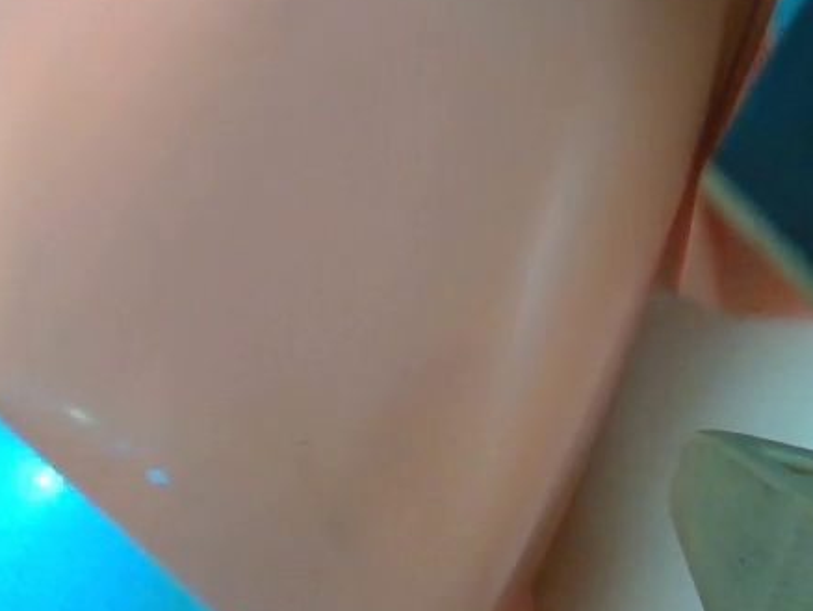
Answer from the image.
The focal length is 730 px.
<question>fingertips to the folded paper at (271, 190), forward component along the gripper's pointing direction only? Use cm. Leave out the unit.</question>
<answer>4.3</answer>
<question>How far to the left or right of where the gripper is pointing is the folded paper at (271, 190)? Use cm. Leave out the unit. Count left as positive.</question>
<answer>0.6</answer>
